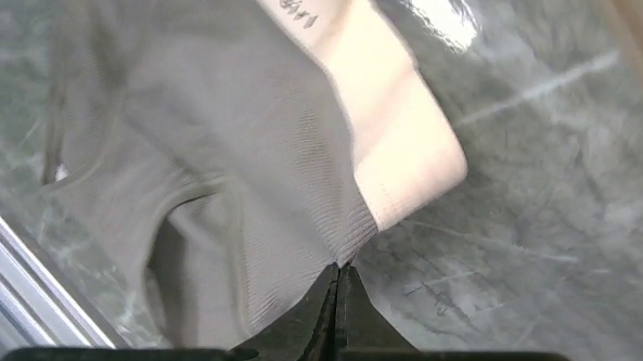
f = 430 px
gripper advance needed to reach the fabric at (203, 143) = 11 centimetres
the fabric at (203, 143) lateral displacement relative to the gripper = 8 centimetres left
